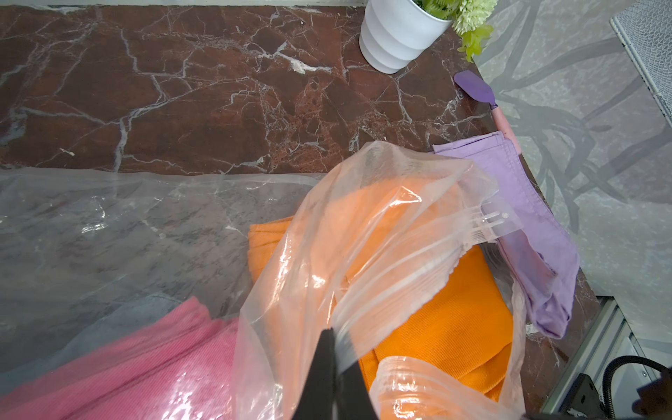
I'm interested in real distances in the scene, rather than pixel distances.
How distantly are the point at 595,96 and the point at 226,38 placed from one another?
2.136ft

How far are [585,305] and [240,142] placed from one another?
0.696m

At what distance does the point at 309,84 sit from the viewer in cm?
34.7

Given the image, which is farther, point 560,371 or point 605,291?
point 605,291

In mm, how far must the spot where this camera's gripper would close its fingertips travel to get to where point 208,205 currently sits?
218

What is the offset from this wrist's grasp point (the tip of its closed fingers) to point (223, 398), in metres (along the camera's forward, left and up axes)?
(0.079, 0.082, -0.081)

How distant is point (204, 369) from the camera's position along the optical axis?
175mm

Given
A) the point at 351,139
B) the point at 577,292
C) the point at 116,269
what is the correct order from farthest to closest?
the point at 577,292, the point at 351,139, the point at 116,269

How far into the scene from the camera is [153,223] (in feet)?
0.763

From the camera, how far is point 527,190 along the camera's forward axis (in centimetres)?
42.7

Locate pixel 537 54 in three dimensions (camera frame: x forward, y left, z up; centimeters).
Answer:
(49.0, -42.5, 30.2)

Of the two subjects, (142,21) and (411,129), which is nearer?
(142,21)

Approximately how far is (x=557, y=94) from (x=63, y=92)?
0.779 meters

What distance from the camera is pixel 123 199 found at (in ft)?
0.748

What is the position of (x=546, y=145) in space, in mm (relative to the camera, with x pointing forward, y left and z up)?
(527, -475, 133)

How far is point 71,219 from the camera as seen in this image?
210 mm

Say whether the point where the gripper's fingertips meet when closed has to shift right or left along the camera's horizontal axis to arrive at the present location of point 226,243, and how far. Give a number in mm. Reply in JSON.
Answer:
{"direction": "left", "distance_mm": 117}

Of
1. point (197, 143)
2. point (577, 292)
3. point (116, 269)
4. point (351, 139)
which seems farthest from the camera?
point (577, 292)

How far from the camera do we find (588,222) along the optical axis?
0.509 meters

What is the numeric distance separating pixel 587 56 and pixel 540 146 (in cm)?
16.4

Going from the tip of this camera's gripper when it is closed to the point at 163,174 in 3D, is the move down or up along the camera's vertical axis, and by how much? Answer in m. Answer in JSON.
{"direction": "up", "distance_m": 0.084}

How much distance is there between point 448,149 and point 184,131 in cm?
39.4

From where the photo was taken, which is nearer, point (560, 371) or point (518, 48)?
point (560, 371)

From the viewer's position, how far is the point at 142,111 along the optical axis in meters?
0.254

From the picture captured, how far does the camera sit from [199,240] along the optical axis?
24.5 cm

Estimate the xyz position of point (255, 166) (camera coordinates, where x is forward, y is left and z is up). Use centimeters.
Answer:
(28.6, 9.6, 4.9)

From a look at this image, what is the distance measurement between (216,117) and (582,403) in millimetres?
687
